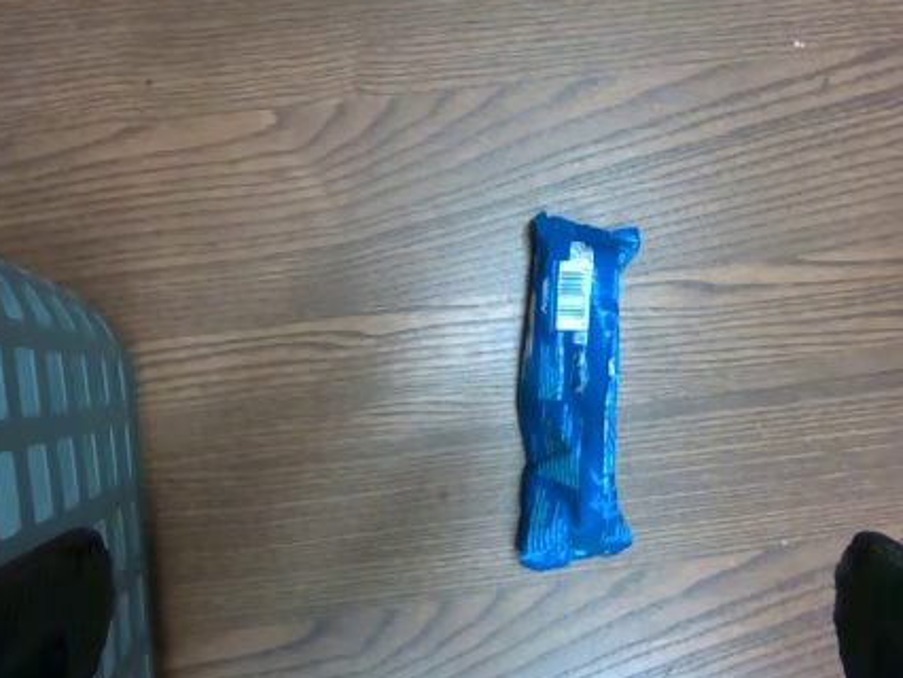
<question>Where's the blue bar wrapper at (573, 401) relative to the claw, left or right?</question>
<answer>right</answer>
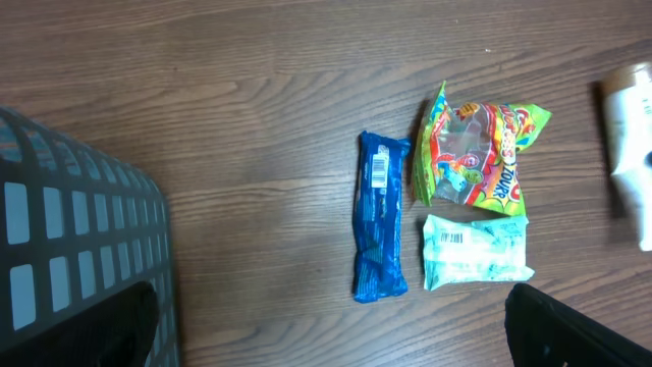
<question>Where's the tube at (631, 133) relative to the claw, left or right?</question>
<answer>right</answer>
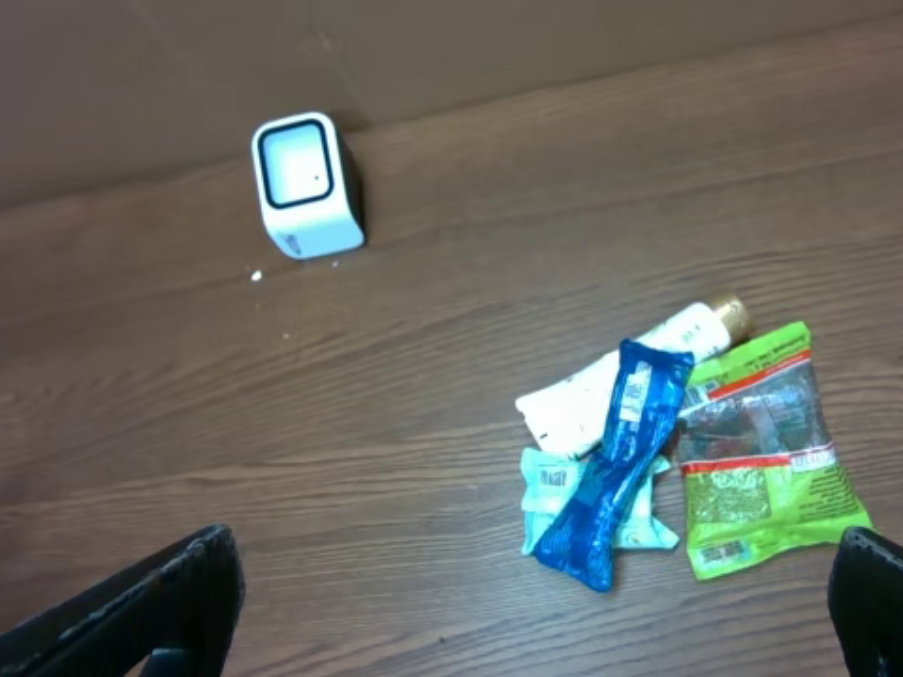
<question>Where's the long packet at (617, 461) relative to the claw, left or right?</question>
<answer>right</answer>
